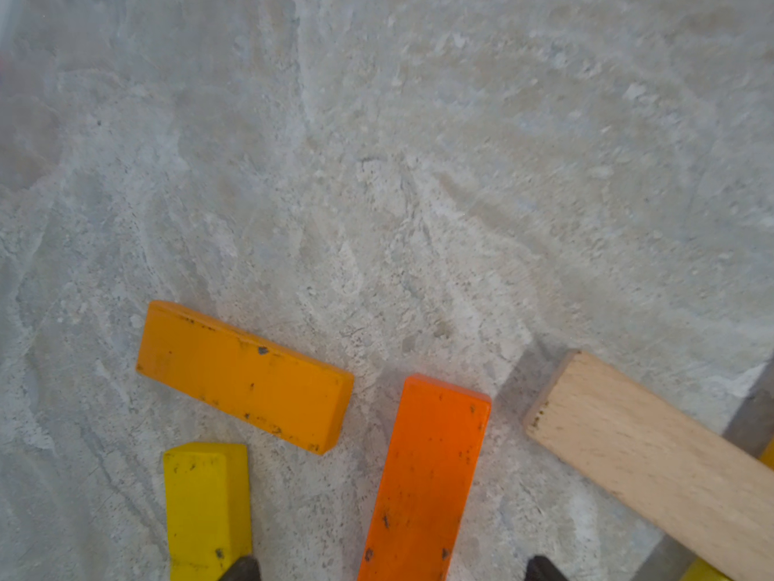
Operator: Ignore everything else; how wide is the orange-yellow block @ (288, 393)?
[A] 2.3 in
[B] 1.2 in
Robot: B
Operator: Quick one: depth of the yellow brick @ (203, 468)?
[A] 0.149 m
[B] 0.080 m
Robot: A
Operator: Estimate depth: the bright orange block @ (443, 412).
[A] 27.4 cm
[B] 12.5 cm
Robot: B
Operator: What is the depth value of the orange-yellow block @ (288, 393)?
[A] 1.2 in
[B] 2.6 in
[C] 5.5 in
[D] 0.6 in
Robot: C
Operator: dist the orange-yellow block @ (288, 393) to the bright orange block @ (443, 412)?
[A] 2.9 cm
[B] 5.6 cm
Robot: B
